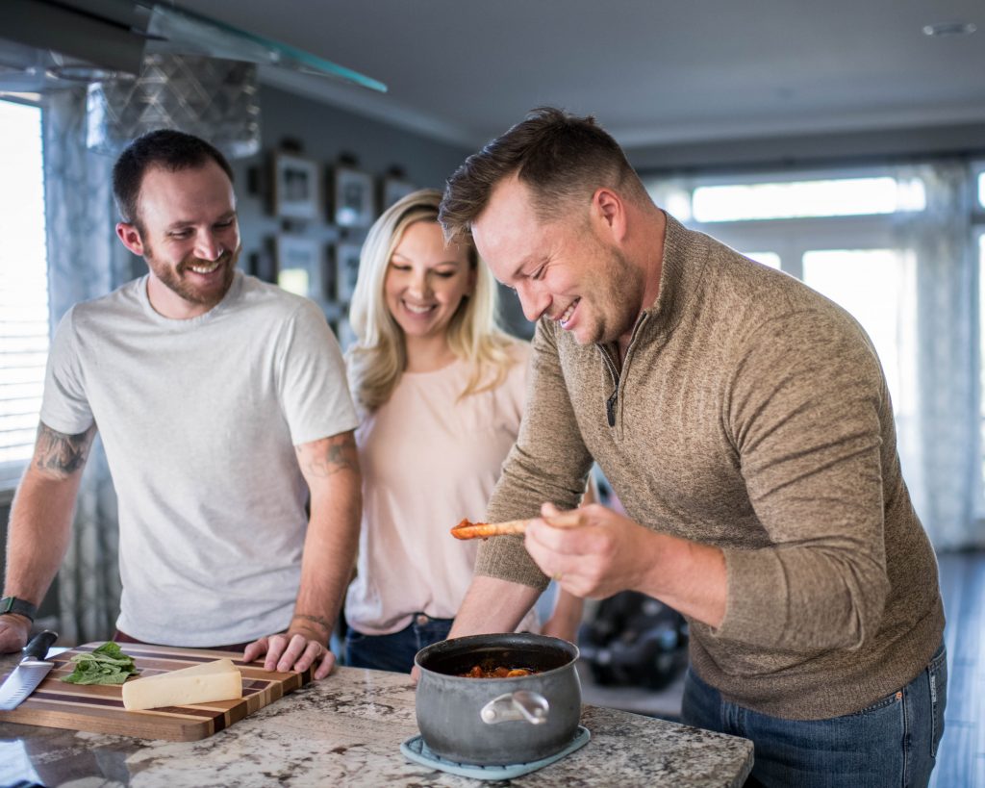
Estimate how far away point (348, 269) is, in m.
6.246
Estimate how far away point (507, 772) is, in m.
1.226
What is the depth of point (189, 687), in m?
1.413
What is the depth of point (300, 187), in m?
5.723
